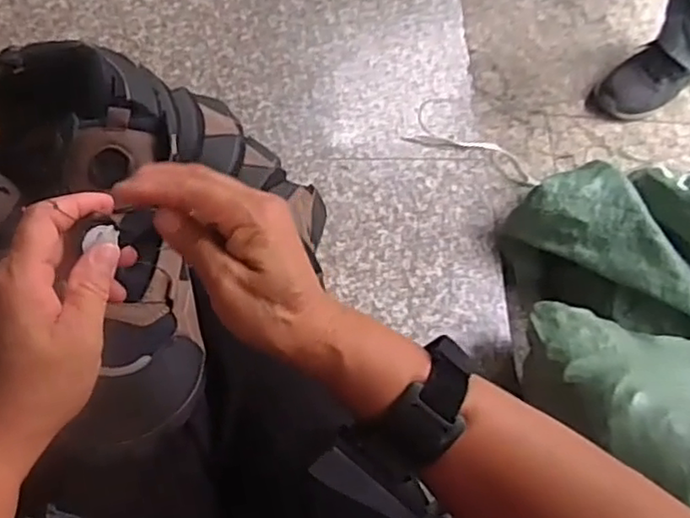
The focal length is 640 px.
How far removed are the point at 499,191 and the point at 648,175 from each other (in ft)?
0.756

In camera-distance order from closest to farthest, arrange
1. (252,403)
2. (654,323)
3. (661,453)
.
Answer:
(252,403) < (661,453) < (654,323)

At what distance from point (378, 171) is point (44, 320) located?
0.852m

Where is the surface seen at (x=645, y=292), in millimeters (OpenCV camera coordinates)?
(394, 55, 990)

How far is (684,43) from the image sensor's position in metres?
1.304

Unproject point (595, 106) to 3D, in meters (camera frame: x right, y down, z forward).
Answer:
(0.429, -0.265, 1.328)

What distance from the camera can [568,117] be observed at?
1318 mm

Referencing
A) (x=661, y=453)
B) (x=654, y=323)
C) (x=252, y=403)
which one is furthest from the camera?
(x=654, y=323)

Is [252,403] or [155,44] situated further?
[155,44]

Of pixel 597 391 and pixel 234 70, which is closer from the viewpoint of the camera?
pixel 597 391

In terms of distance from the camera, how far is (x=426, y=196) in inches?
42.85

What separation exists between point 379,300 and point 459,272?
0.447ft

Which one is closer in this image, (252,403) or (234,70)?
(252,403)

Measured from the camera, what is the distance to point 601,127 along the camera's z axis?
1325 millimetres

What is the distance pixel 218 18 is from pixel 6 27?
1.208 feet

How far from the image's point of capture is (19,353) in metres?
0.264

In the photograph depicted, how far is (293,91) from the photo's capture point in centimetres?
112.2

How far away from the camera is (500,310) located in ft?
3.424

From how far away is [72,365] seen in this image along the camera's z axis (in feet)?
0.930

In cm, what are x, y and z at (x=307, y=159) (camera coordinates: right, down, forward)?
(-7.3, -15.5, 107.1)

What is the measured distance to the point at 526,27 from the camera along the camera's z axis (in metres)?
1.380

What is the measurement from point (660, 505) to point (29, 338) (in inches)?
12.11

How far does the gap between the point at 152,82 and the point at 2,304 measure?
0.440m
